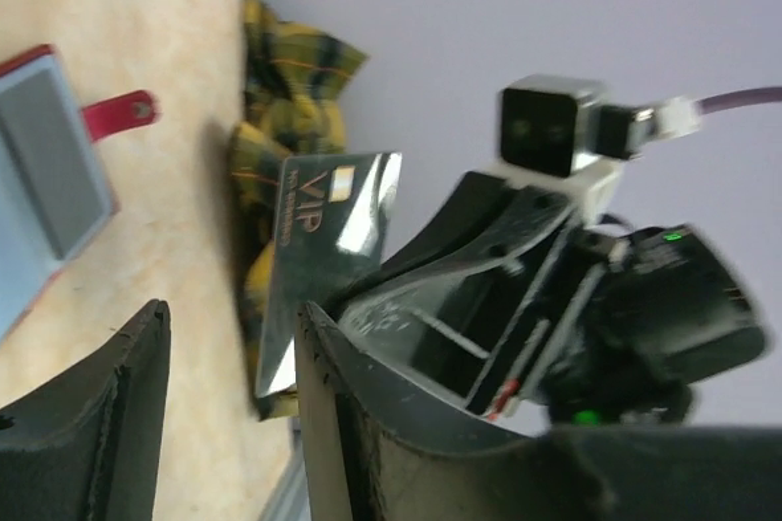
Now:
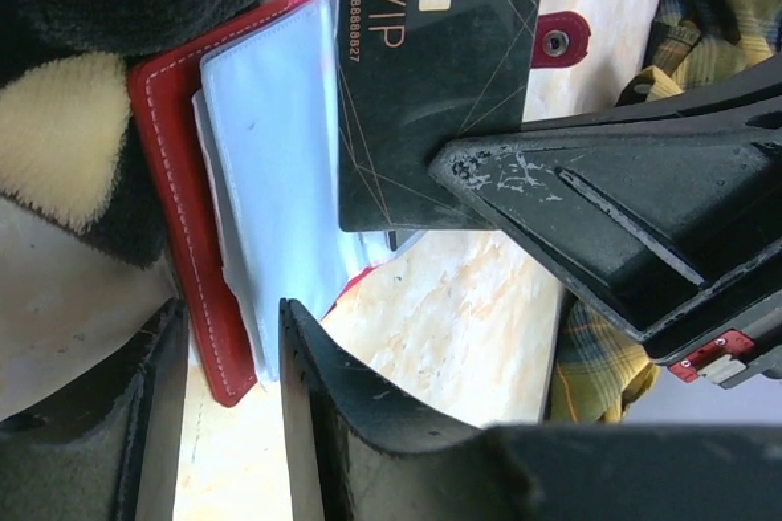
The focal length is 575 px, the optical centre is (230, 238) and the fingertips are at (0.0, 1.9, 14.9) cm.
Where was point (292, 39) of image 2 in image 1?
out of view
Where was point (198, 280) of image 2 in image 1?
out of view
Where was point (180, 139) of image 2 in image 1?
out of view
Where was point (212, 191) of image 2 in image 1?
out of view
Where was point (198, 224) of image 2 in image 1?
out of view
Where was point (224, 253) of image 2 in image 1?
out of view
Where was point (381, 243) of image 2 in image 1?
[51, 256]
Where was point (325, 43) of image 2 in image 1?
out of view
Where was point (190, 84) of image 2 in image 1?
out of view
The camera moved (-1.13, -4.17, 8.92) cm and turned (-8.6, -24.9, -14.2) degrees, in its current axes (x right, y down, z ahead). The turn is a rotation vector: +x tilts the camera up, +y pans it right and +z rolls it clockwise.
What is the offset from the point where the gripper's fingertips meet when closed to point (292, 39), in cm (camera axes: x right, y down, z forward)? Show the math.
In image 1: out of view, so can't triangulate
Depth ≈ 15.0 cm
Right of the camera = (x - centre x) × depth / focal length = (292 - 230) × 15.0 / 575 = 1.6 cm
Down from the camera = (y - centre y) × depth / focal length = (39 - 238) × 15.0 / 575 = -5.2 cm
From the fingertips = (right, down, depth) - fingertips = (1.6, -5.2, 15.0) - (0.0, 1.9, 14.9) = (1.6, -7.1, 0.1) cm
Between the fingers? no
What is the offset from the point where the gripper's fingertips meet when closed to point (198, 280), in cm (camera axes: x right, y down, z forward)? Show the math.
In image 1: out of view, so can't triangulate
Depth ≈ 14.9 cm
Right of the camera = (x - centre x) × depth / focal length = (198 - 230) × 14.9 / 575 = -0.8 cm
Down from the camera = (y - centre y) × depth / focal length = (280 - 238) × 14.9 / 575 = 1.1 cm
From the fingertips = (right, down, depth) - fingertips = (-0.8, 1.1, 14.9) - (0.0, 1.9, 14.9) = (-0.8, -0.8, 0.0) cm
Between the fingers? maybe
